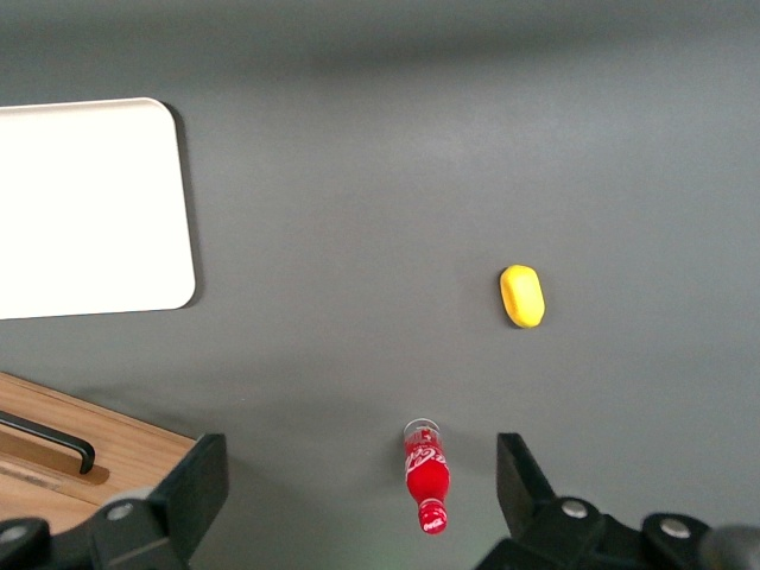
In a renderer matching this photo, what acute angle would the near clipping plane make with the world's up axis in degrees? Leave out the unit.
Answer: 82
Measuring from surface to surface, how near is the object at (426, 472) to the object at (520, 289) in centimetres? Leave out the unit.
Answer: 16.9
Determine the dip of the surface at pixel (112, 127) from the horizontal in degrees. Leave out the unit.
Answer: 0
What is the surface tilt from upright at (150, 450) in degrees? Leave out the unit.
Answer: 4
